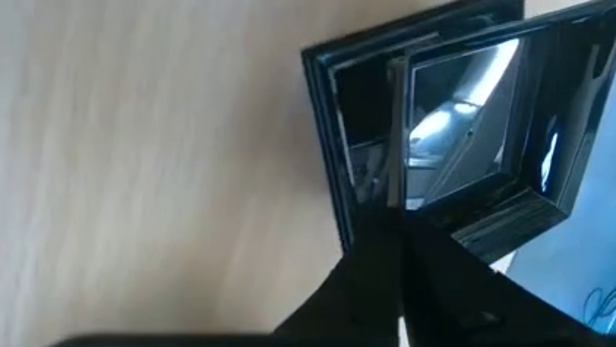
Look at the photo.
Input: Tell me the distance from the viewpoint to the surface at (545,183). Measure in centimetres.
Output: approx. 15 centimetres
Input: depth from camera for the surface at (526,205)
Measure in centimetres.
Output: approx. 14 centimetres
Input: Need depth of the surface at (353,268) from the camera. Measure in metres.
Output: approx. 0.07 metres
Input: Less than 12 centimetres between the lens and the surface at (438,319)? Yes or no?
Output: yes
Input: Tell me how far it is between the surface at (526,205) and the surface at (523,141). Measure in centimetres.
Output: approx. 2 centimetres
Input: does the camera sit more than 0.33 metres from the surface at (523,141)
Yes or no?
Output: no
